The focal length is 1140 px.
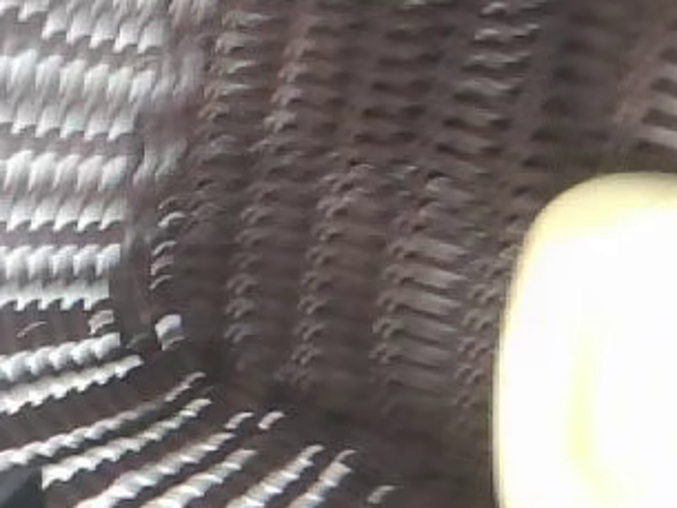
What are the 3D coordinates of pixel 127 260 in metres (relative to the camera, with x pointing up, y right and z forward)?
(-0.002, -0.052, 0.284)

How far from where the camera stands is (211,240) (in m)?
0.280

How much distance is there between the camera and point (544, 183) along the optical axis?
238 mm

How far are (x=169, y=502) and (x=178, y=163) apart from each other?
0.084m

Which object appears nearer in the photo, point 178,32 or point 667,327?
point 667,327

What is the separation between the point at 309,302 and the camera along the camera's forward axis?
265 millimetres

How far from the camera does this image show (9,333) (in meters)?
0.269

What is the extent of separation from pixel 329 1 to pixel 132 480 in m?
0.119

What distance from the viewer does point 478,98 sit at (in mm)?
247

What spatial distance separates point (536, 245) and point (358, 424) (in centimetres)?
5.9

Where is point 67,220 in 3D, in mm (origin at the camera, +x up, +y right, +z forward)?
(8, -64, 275)

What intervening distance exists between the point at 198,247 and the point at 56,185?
3.6 centimetres

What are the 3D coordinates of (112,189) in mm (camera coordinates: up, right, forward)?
(16, -55, 280)

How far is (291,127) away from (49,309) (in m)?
0.072

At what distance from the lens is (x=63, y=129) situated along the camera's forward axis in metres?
0.268

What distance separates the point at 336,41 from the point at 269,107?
23 millimetres

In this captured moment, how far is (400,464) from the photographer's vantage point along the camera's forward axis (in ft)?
0.817

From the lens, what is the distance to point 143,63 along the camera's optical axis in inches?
10.84

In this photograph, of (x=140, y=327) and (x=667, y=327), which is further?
(x=140, y=327)

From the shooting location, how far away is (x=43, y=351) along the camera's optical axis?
273 mm
